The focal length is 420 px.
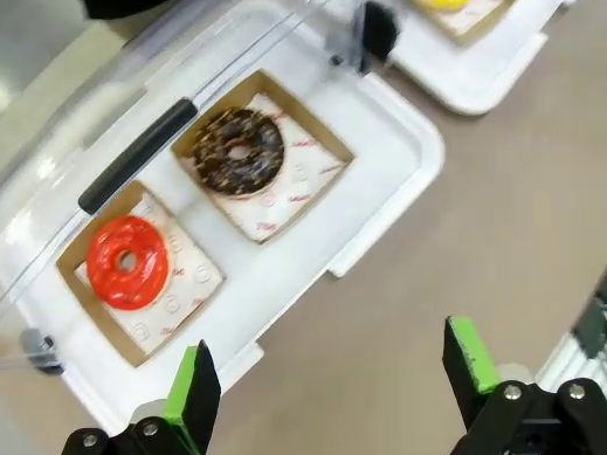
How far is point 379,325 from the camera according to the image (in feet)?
1.358

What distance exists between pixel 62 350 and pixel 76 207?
0.774 ft

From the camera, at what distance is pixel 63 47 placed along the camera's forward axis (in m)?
1.507

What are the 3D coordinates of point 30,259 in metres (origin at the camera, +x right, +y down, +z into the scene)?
(-0.173, 0.021, 0.231)

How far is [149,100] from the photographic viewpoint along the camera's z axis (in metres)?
0.253

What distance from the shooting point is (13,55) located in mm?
1509

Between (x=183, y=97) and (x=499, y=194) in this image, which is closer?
(x=183, y=97)

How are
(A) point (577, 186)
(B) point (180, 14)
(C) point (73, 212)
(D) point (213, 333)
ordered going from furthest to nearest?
(A) point (577, 186) → (D) point (213, 333) → (B) point (180, 14) → (C) point (73, 212)

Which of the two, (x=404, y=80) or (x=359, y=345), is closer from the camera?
(x=359, y=345)

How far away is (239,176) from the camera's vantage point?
40.5 centimetres

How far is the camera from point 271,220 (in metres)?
0.418

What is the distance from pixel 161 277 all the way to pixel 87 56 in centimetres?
153.6

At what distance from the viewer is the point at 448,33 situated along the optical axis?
1.473 ft

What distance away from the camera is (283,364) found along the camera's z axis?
40.7cm

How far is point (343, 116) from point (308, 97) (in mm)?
43

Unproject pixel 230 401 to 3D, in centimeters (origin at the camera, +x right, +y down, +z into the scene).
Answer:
(-7.2, 17.7, 40.0)

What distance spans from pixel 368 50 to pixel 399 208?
0.537 ft

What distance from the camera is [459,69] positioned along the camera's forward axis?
0.450 meters

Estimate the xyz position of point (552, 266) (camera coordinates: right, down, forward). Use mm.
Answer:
(283, 45, 423)

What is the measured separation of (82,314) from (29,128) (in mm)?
1431

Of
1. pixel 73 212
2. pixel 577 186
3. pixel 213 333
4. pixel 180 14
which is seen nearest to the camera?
pixel 73 212

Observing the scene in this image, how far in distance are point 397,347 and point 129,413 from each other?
0.283 meters
